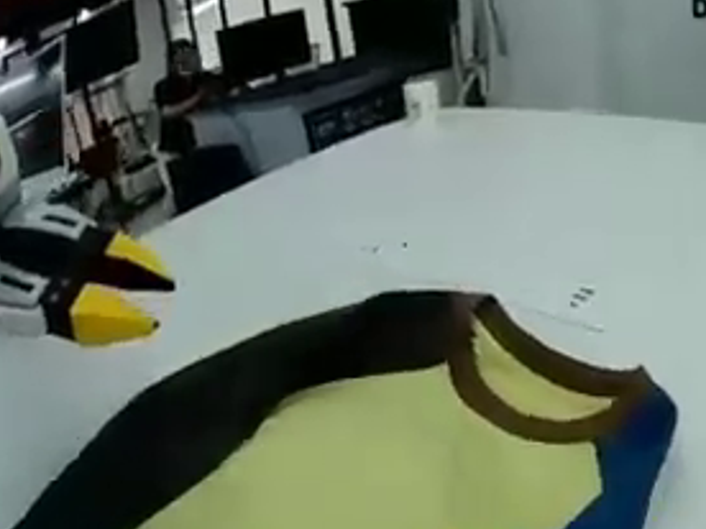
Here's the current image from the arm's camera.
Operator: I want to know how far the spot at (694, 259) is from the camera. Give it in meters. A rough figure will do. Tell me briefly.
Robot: Looking through the camera, the spot at (694, 259) is about 0.29 meters away.
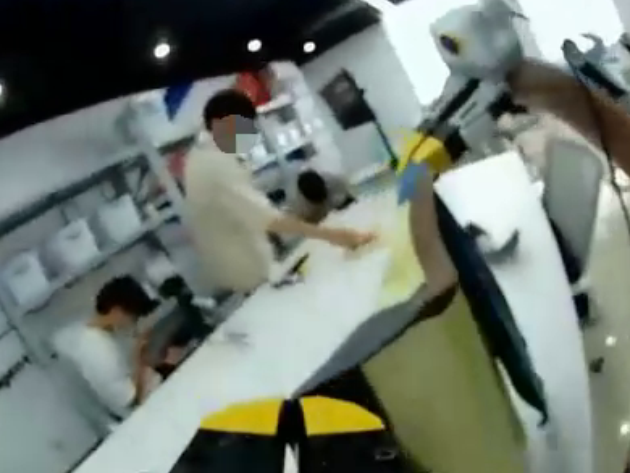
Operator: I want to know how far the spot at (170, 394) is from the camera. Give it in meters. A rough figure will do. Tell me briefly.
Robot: Looking through the camera, the spot at (170, 394) is about 0.68 meters away.
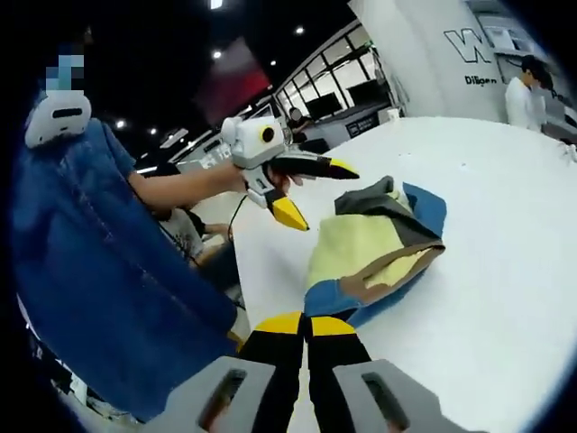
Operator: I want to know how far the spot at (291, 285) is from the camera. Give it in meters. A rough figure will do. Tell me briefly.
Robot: Looking through the camera, the spot at (291, 285) is about 0.33 meters away.
